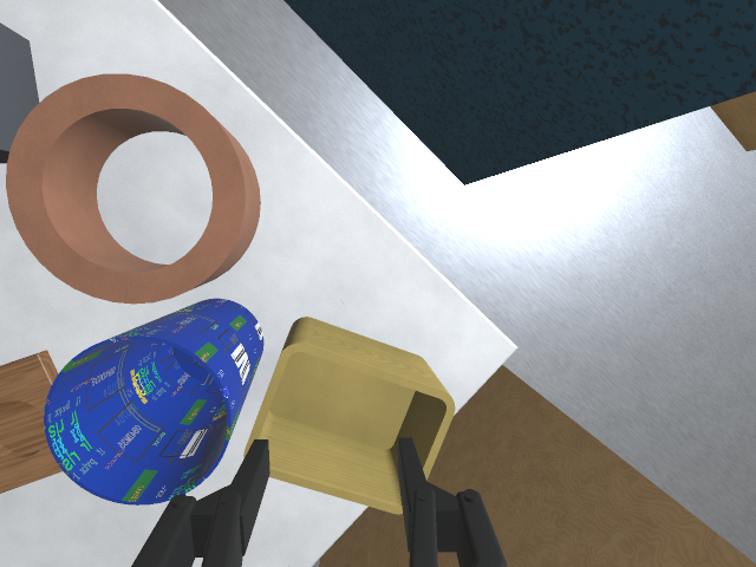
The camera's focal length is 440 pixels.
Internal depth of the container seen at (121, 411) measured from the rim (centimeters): 11 centimetres
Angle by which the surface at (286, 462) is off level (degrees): 90 degrees
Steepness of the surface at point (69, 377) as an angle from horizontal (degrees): 87 degrees
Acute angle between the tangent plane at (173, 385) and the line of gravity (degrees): 2 degrees
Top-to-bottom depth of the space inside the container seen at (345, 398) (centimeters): 6 centimetres
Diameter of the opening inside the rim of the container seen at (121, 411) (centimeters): 6 centimetres
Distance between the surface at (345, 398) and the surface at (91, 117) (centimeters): 20 centimetres
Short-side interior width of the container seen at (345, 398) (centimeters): 6 centimetres
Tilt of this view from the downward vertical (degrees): 9 degrees
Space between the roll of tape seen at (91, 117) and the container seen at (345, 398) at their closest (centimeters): 5 centimetres
